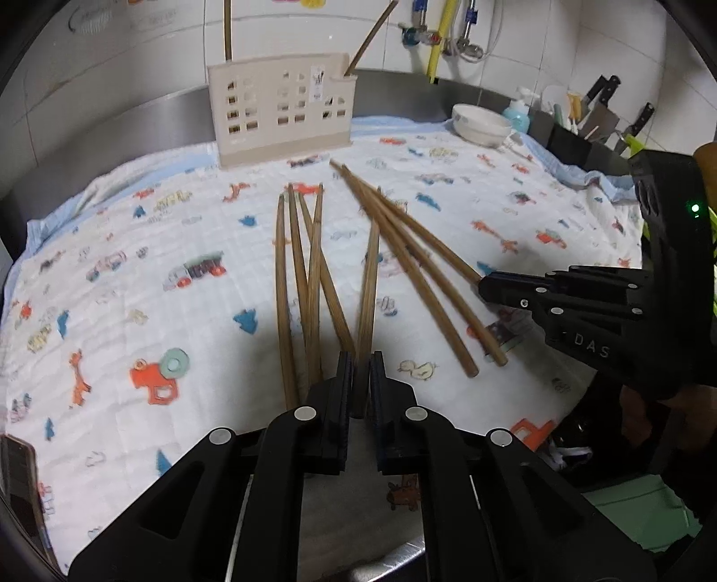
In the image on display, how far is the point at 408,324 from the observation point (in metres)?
0.170

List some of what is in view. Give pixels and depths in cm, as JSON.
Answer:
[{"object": "long brown wooden chopsticks", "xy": [314, 278], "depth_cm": 18.5}]

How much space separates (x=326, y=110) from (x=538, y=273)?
318 millimetres

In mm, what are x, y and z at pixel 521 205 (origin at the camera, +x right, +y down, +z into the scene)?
(207, -109, 301)

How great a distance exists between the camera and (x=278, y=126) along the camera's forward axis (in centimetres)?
29.1

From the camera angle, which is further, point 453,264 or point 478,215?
point 478,215

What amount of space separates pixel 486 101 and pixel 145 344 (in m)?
0.803

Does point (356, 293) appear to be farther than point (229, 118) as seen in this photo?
No

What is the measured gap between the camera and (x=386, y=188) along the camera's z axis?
28.1 centimetres

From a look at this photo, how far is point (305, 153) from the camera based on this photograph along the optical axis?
0.333 m

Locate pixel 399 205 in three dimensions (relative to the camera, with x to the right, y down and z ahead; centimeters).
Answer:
(3.8, -8.3, 25.9)

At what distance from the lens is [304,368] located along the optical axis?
5.69 inches

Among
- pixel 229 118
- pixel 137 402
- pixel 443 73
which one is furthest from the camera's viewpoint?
pixel 443 73

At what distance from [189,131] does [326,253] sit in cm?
32.7

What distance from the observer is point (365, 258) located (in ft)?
0.675

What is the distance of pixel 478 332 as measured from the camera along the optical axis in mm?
166

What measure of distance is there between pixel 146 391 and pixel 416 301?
18.4 centimetres

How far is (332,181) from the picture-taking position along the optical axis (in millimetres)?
283
